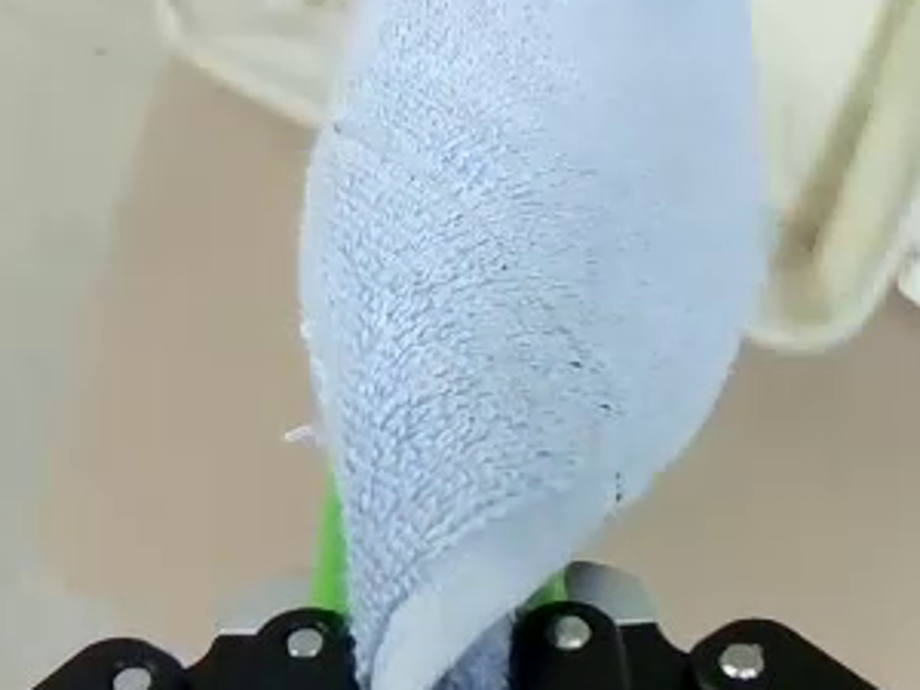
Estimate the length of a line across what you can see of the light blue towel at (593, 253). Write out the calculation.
Actual size ≈ 6.4 cm
Endpoints: (302, 253), (765, 253)
Size in the image = 765 − 302 = 463 px
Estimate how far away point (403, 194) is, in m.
0.14
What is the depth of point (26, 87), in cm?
162.1
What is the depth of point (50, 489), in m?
0.64
